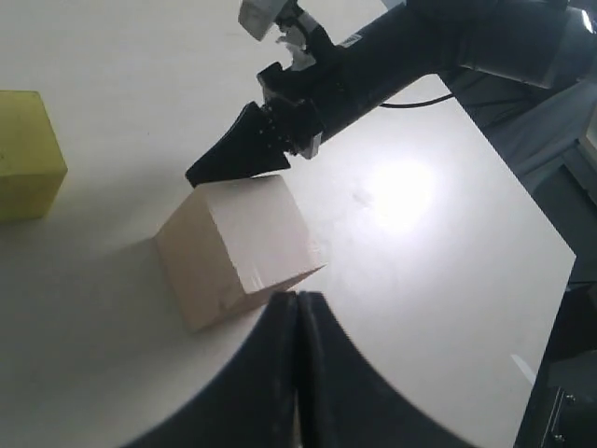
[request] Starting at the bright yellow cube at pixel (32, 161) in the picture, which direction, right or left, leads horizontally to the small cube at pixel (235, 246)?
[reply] Right
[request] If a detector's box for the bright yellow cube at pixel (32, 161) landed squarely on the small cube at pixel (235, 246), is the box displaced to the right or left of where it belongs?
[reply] Right
